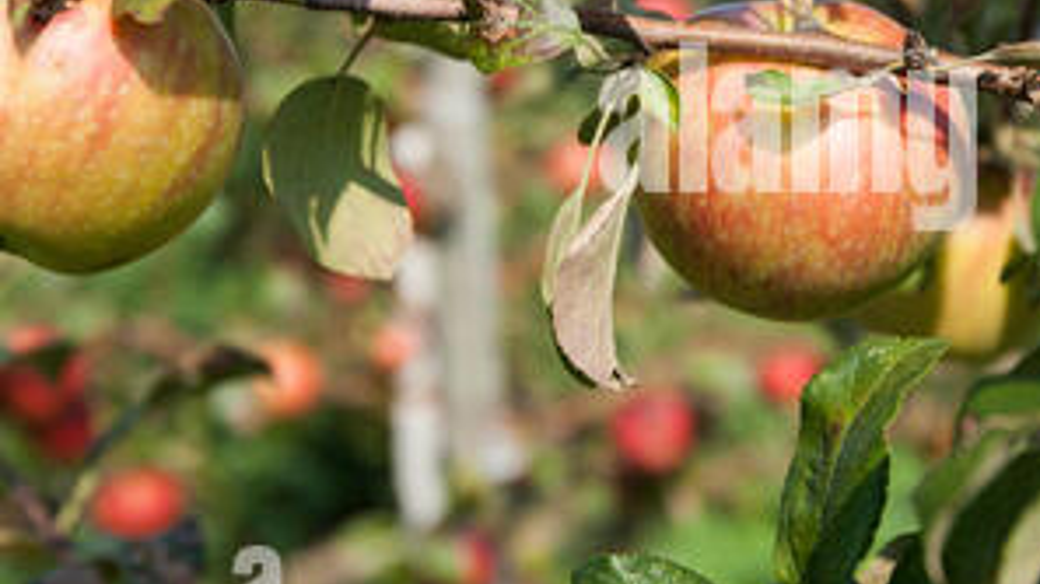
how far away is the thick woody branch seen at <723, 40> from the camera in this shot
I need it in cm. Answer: Looks like 59 centimetres.
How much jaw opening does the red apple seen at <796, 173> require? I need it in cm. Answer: Maybe 8 centimetres.
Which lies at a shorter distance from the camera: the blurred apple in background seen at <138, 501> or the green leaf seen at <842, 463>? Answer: The green leaf, it seems.
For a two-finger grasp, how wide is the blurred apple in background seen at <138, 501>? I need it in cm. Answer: Somewhere near 7 centimetres.
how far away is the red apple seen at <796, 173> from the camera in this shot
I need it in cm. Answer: Somewhere near 63 centimetres.
